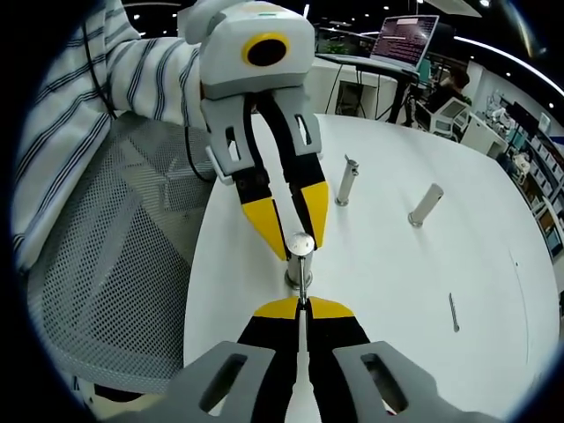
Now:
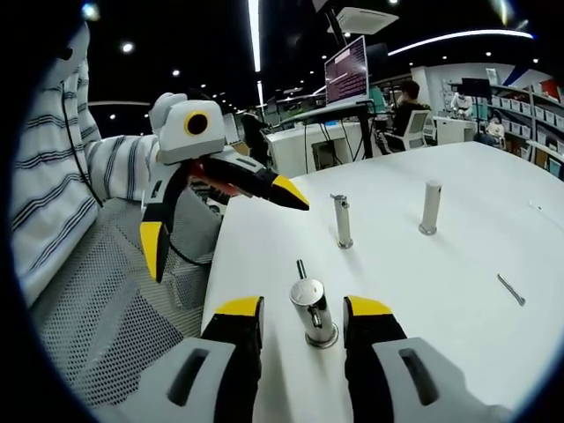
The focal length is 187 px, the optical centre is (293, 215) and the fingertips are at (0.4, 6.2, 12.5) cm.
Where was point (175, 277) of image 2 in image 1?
[170, 180]
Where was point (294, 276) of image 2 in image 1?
[293, 215]
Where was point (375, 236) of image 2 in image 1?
[369, 206]
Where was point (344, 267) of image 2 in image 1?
[333, 222]
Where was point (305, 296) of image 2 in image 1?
[299, 248]
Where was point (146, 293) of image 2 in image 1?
[145, 199]
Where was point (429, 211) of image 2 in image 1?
[423, 207]
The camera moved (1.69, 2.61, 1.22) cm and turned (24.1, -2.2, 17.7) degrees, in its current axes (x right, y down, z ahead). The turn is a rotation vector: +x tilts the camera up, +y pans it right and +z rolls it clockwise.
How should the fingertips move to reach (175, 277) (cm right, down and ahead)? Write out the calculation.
Match in image 1: (170, 180)
Lens distortion: too large to triangulate
Estimated depth ≈ 20.6 cm
Right of the camera ≈ -15.9 cm
Down from the camera ≈ 8.3 cm
From the fingertips = (right, down, depth) - fingertips = (-15.9, 8.3, 20.6) - (0.4, 6.2, 12.5) = (-16.3, 2.1, 8.1) cm
Is that point where the fingertips would close? no
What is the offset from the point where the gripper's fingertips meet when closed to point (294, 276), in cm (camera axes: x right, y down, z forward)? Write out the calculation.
Match in image 1: (293, 215)
Lens distortion: too large to triangulate
Estimated depth ≈ 19.2 cm
Right of the camera ≈ 0.1 cm
Down from the camera ≈ 6.5 cm
From the fingertips = (right, down, depth) - fingertips = (0.1, 6.5, 19.2) - (0.4, 6.2, 12.5) = (-0.3, 0.3, 6.7) cm
Is that point where the fingertips would close? no
